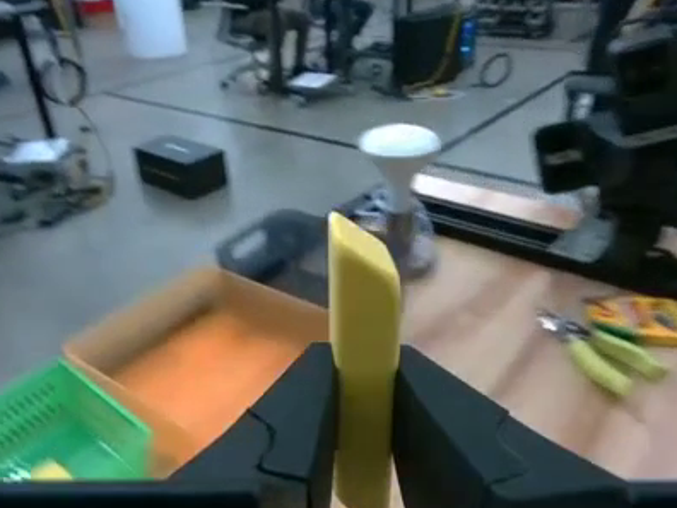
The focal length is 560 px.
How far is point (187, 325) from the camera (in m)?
0.625
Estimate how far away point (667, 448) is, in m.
0.481
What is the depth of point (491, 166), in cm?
315.2
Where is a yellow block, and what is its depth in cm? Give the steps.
Position in the image: (361, 360)
Edge pixels: (336, 368), (398, 366)
Span in the image = √((398 − 336)² + (368 − 366)²) = 62 px
Real span ≈ 1.0 cm
Distance from the camera = focal length × real span / span in the image = 560 × 1.0 / 62 = 9.0 cm
